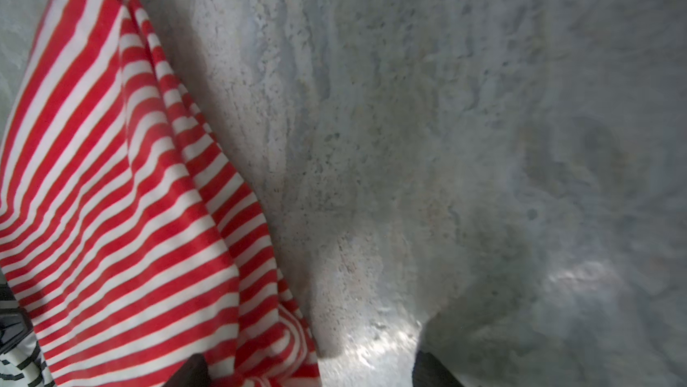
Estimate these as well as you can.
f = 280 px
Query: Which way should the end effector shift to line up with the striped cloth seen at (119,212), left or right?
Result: left
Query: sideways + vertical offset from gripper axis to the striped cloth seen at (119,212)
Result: left: 0.086 m / up: 0.029 m
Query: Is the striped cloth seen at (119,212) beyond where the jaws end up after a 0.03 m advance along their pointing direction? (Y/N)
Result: Y
